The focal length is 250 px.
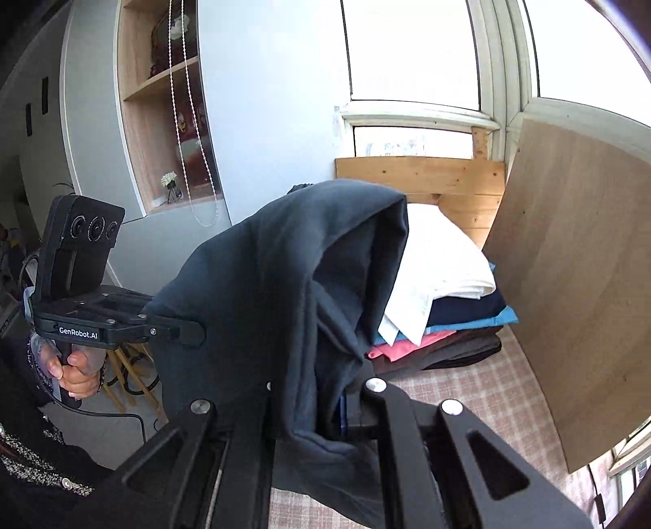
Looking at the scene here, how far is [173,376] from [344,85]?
0.563 meters

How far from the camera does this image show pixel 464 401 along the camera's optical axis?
29.2 cm

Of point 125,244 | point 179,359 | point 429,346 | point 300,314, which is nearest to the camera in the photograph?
point 300,314

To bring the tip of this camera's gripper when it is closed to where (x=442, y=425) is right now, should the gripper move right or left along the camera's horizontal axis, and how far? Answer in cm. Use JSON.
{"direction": "right", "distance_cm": 3.2}

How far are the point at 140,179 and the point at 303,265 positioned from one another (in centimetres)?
82.3

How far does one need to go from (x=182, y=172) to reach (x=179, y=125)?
0.487ft

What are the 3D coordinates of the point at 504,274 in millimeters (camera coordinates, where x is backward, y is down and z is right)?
(-455, 5, 402)

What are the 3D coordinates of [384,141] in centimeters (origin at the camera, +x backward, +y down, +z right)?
(-51.7, -30.8, 13.8)

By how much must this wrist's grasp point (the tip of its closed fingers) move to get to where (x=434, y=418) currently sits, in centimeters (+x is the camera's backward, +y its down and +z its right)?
(6.8, 0.8, 3.2)

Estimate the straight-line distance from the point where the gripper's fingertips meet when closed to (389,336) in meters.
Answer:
0.147

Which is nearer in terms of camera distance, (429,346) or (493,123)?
(429,346)

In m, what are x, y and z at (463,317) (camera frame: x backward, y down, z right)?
(-0.272, 0.056, 0.171)

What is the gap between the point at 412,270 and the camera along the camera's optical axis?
0.912 ft

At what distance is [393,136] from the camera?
0.508 m

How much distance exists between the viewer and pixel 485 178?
483mm

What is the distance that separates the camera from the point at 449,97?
1.498 feet

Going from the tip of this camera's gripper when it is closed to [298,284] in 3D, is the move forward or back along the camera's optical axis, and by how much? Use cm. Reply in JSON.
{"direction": "back", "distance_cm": 6.0}

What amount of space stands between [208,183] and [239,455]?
727mm

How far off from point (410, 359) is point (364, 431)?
25.3cm

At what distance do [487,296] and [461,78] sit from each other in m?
0.564

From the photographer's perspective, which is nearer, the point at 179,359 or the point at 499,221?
the point at 179,359

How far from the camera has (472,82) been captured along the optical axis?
16.48 inches

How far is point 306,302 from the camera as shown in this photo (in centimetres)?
7.0

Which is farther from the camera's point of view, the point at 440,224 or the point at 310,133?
the point at 310,133

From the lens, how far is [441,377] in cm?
33.6

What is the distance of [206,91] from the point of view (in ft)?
1.336

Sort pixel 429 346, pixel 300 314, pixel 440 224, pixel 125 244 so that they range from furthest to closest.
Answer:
1. pixel 125 244
2. pixel 440 224
3. pixel 429 346
4. pixel 300 314
